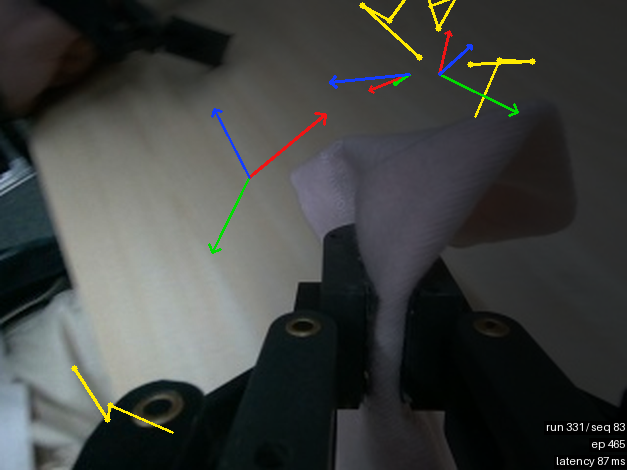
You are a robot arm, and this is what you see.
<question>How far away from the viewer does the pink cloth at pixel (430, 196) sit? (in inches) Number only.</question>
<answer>3.1</answer>
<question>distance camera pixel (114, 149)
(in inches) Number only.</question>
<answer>10.9</answer>
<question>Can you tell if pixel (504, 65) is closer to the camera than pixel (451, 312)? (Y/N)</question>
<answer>N</answer>
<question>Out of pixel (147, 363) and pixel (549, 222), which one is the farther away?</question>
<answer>pixel (147, 363)</answer>
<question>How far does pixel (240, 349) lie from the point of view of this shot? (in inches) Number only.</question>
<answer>7.7</answer>
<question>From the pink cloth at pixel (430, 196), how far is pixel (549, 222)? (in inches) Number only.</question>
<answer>2.0</answer>
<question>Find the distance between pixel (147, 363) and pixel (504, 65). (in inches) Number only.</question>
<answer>9.5</answer>
